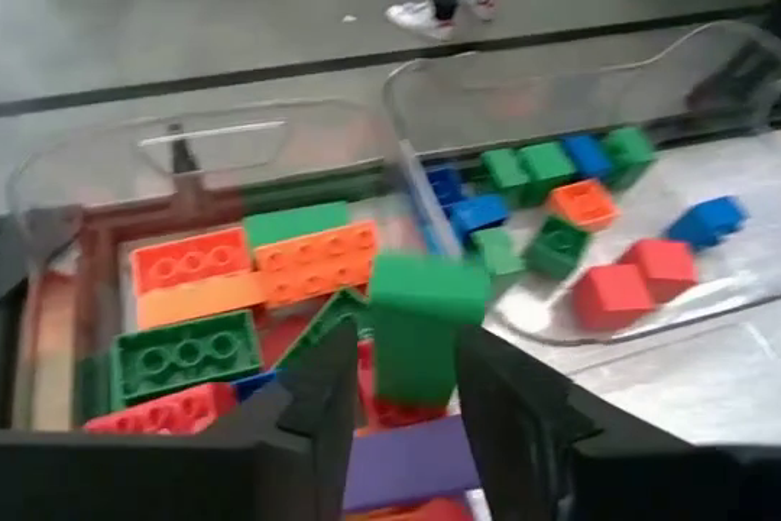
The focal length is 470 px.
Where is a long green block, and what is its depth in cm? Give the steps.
Pixel: (282, 225)
Endpoints: (246, 233), (348, 212)
Apparent size = √((348 - 246)² + (233 - 212)²) = 104 px
True size ≈ 6.0 cm
Depth = focal length · true size / apparent size = 470 · 6.0 / 104 = 27.1 cm
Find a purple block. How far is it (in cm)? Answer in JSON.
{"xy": [411, 462], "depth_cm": 16.6}
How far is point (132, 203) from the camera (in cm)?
29.5
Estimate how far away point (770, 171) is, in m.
0.378
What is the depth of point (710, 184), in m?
0.366
